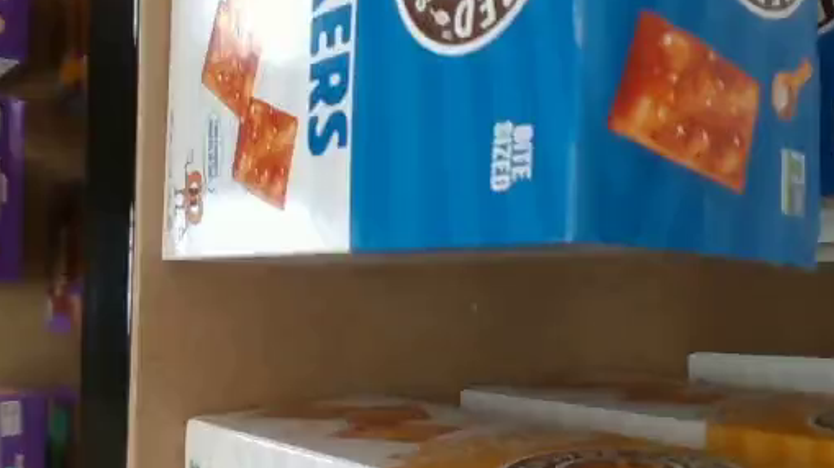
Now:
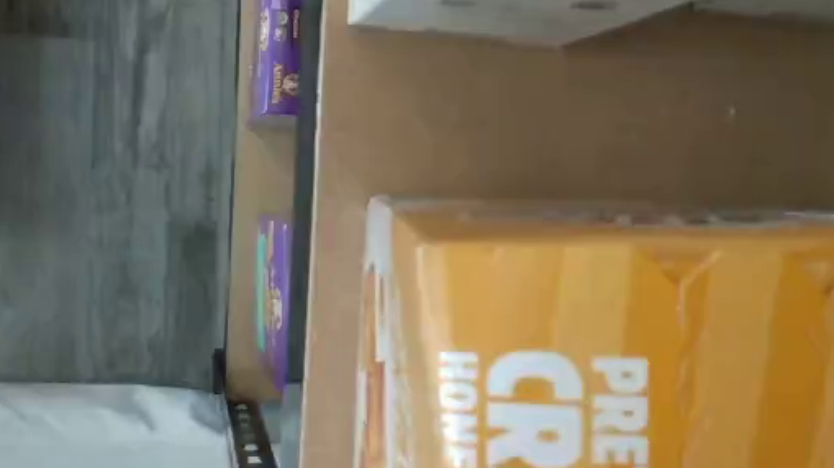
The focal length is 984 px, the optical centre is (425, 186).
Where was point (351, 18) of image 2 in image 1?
[168, 255]
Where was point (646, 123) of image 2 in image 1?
[414, 323]
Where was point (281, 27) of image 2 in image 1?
out of view
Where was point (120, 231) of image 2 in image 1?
out of view
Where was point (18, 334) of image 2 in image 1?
out of view
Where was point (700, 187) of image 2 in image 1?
[457, 373]
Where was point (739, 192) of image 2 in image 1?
[486, 374]
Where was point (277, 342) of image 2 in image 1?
out of view
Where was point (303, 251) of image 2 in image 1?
out of view
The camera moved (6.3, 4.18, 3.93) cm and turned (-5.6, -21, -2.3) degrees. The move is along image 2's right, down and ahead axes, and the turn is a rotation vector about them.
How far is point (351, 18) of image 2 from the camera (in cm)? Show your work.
Match in image 1: (168, 255)
Lens distortion: small
Corrected for the turn = (168, 255) rotated by (5.6, 21, 2.3) degrees = (534, 154)
Disparity in x = 534 - 351 = 183 px
Pixels from centre = 534 - 425 = 109 px
Depth = (focal length · move right - pixels from centre · move ahead) / disparity = (984 · 6.3 - 109 · 3.93) / 183 = (6199.2 - 428.37) / 183 = 5770.83 / 183 = 31.5 cm
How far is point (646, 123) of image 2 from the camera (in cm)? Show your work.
Match in image 1: (414, 323)
Lens distortion: small
Corrected for the turn = (414, 323) rotated by (5.6, 21, 2.3) degrees = (785, 238)
Disparity in x = 785 - 646 = 139 px
Pixels from centre = 785 - 425 = 360 px
Depth = (focal length · move right - pixels from centre · move ahead) / disparity = (984 · 6.3 - 360 · 3.93) / 139 = (6199.2 - 1414.8) / 139 = 4784.4 / 139 = 34.4 cm
